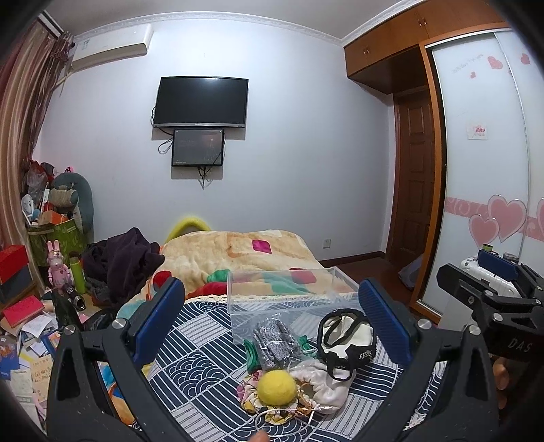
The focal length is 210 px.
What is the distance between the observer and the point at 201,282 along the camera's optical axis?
691 millimetres

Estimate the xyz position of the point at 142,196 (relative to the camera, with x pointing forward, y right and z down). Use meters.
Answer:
(1.398, -1.008, -0.183)

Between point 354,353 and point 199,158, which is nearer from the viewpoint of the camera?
point 354,353

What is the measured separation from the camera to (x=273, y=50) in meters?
1.446

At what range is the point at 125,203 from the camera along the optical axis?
53.40 inches

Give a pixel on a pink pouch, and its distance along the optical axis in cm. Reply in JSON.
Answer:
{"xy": [323, 384], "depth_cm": 18.8}

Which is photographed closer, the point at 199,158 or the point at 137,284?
the point at 137,284

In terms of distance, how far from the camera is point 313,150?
177.3 centimetres

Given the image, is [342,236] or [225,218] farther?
[342,236]

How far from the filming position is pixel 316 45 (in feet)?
5.068

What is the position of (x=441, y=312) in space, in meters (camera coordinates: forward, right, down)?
(0.964, 1.141, 0.630)

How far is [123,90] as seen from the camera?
3.719ft

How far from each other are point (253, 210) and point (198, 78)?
3.872 ft

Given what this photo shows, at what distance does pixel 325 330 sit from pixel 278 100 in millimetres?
1761

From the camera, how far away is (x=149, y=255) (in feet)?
2.331

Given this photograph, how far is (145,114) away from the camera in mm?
1260

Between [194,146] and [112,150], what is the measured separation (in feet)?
2.351

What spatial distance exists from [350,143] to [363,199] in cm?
60.3
